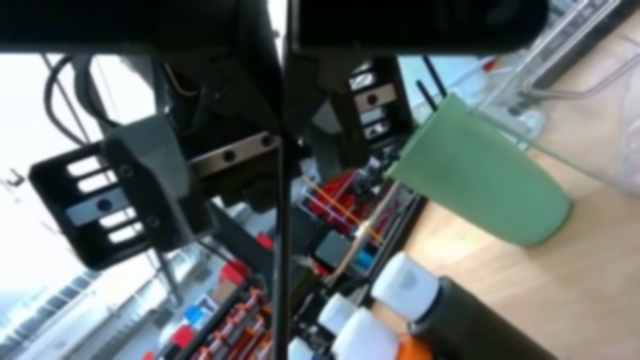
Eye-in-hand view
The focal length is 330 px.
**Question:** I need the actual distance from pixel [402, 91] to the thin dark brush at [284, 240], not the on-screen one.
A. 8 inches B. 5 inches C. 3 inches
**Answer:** B

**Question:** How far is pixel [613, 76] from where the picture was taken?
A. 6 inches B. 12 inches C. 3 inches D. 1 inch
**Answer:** A

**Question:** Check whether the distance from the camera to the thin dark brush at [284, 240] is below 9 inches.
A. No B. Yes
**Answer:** B

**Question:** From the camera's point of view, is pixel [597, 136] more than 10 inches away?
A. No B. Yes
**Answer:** A

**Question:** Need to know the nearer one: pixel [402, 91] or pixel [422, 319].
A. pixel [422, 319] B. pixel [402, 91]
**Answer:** A

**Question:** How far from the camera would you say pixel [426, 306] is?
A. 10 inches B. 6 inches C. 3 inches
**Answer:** B

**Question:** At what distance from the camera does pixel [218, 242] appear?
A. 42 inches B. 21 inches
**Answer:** B

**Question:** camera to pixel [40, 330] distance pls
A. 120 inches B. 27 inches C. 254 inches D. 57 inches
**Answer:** A

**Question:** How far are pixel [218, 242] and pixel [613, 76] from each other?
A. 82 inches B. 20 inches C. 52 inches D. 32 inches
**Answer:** B

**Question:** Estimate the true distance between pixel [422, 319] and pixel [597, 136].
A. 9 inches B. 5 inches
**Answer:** B

